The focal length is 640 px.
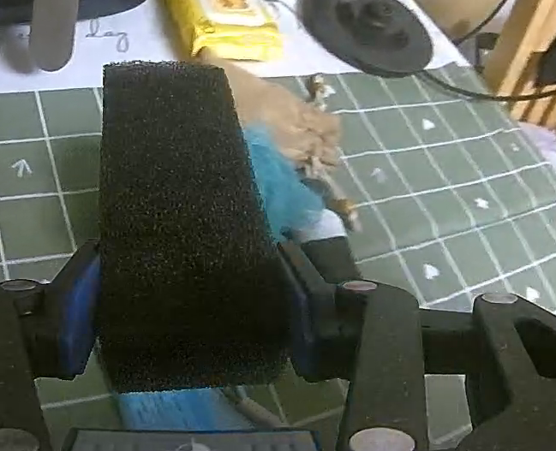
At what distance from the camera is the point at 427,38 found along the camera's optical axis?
26.62 inches

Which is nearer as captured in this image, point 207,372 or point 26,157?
point 207,372

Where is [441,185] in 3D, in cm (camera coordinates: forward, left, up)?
(56.7, -14.9, 3.3)

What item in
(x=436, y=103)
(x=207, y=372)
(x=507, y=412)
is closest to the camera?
(x=507, y=412)

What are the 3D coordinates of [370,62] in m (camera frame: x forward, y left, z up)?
(0.619, -0.095, 0.160)

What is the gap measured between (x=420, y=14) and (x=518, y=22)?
12.2 centimetres

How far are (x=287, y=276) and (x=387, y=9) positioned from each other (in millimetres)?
576

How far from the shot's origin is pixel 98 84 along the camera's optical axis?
19.30 inches

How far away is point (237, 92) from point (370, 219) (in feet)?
0.485

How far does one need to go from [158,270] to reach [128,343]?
0.017 metres

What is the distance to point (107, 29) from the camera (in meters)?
0.529

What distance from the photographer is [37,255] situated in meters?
0.391

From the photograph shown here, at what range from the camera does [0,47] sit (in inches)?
18.60

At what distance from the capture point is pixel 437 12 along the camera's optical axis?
1.171m

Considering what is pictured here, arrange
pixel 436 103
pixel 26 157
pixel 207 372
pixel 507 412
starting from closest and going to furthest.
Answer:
pixel 507 412, pixel 207 372, pixel 26 157, pixel 436 103

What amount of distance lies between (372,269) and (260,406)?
156mm

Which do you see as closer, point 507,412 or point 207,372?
point 507,412

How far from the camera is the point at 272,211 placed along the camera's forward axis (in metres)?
0.375

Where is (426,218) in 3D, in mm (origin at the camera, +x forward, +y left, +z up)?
(536, -126, 3)

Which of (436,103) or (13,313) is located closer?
(13,313)

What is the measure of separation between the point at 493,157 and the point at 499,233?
0.098 metres

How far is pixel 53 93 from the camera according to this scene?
468 mm

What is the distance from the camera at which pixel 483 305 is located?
10.1 cm
